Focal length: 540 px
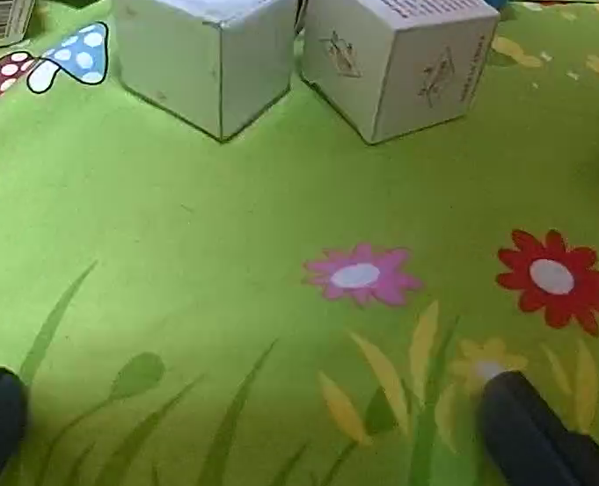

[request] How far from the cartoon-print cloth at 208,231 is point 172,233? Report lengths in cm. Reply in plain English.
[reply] Looks like 0.9 cm.
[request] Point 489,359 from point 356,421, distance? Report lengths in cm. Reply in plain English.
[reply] Roughly 3.7 cm.
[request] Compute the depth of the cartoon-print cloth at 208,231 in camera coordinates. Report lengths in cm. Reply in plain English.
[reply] 13.9 cm.
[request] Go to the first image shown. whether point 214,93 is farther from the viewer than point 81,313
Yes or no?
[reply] yes
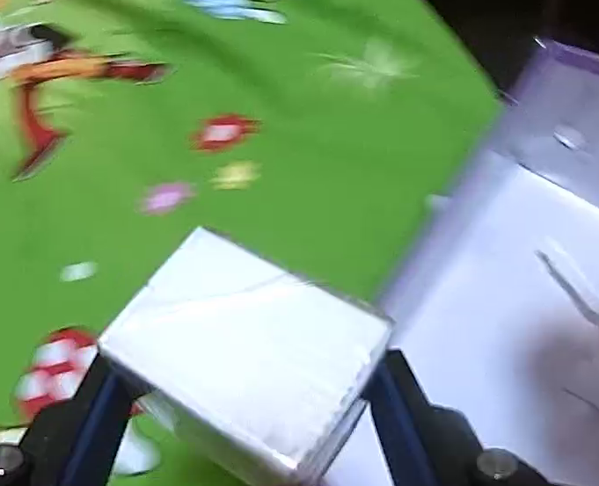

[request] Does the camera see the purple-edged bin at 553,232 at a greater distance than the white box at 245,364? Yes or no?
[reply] yes
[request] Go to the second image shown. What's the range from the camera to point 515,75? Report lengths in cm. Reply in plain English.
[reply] 122.6 cm from the camera.
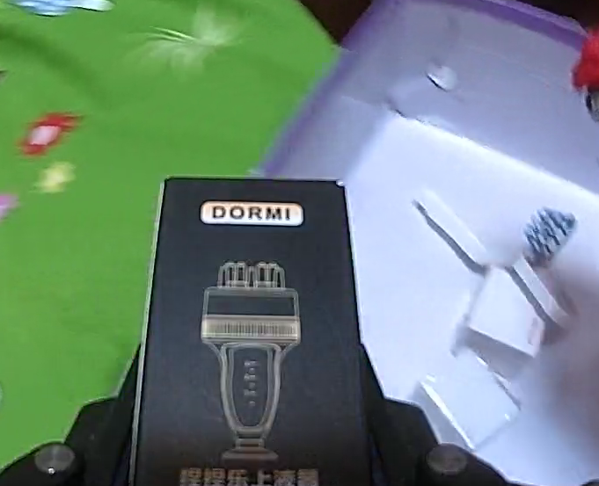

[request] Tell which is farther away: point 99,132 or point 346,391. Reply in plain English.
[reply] Point 99,132 is deeper.
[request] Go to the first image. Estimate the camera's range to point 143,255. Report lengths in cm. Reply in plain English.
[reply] Its depth is about 13.3 cm.
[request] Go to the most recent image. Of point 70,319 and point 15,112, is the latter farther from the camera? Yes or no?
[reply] yes
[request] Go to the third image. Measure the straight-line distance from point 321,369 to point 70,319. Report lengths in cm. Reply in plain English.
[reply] Around 15.6 cm, point to point.
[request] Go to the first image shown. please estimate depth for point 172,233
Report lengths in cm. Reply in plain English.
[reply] I'd estimate 13.8 cm.
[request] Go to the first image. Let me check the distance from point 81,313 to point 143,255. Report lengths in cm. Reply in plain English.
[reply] My estimate is 2.2 cm.
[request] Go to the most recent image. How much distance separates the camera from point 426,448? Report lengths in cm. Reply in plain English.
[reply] Depth: 8.6 cm.
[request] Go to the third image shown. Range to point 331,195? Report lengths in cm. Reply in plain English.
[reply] It's about 11.0 cm away.
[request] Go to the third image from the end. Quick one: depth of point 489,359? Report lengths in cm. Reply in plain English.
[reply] 12.4 cm, roughly.
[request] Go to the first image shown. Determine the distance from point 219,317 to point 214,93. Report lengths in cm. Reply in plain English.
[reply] Looks like 6.2 cm.
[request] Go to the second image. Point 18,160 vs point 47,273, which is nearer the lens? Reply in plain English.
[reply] It looks like point 47,273 is nearer.
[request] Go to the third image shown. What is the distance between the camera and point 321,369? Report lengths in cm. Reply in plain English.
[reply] 9.0 cm or so.
